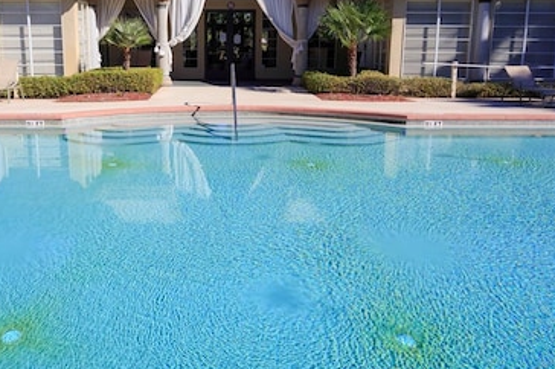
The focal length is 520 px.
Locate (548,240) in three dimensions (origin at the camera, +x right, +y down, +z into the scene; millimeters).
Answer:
(2884, 567, 5992)

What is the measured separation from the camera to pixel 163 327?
405 centimetres

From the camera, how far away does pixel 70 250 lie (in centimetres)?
529

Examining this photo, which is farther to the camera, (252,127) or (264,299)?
(252,127)

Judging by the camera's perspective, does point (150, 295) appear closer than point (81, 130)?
Yes

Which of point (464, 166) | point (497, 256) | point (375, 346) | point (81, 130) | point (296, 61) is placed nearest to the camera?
point (375, 346)

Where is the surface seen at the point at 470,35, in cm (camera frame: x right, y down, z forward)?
(566, -443, 1552)

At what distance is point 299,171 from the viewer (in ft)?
27.5

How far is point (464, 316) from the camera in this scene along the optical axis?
4397 millimetres

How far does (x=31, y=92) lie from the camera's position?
44.8 ft

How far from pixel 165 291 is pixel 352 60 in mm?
11854

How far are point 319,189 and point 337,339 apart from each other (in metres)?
3.63

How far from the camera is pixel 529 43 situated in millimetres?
15830

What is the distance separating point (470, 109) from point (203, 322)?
34.9 feet

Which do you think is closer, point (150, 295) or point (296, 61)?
point (150, 295)

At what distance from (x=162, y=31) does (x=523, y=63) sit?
11166mm

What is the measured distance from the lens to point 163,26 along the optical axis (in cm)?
1618

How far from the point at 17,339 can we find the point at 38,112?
28.5ft

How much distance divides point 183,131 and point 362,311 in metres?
7.45

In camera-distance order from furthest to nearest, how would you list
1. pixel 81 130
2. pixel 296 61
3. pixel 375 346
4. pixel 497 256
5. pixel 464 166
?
1. pixel 296 61
2. pixel 81 130
3. pixel 464 166
4. pixel 497 256
5. pixel 375 346

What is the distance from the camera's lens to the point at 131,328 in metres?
4.00

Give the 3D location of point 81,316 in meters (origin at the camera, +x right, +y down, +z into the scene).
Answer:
(-1.57, 1.05, 4.11)

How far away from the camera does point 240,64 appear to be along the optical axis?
2034 cm
